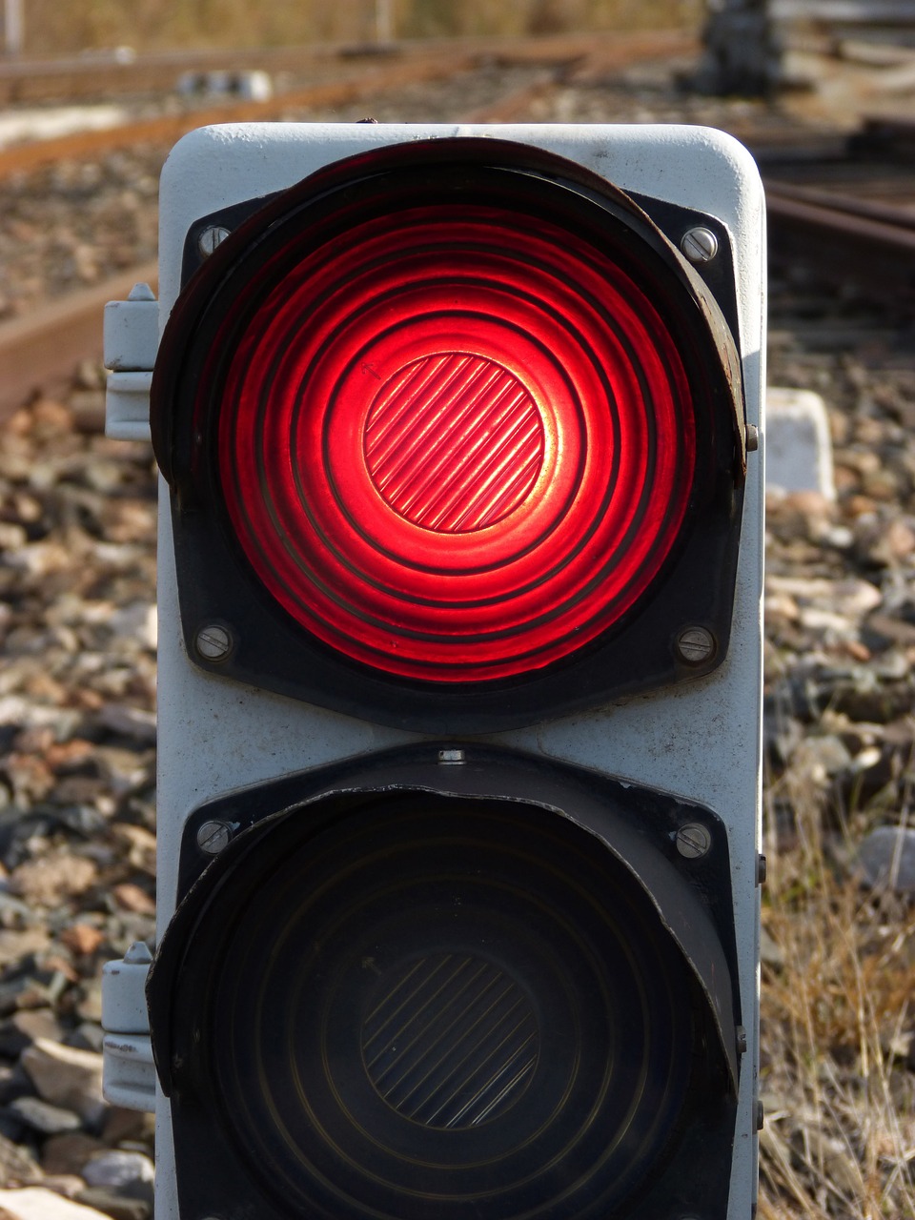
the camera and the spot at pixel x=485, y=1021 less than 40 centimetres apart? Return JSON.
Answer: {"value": false}
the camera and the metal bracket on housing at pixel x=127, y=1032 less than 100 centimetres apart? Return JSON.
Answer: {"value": true}
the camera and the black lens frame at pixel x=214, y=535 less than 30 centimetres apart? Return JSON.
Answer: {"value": false}
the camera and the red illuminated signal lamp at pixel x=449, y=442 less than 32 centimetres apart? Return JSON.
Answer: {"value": false}
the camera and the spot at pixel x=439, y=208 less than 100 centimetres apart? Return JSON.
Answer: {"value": true}
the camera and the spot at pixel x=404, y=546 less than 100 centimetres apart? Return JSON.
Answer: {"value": true}
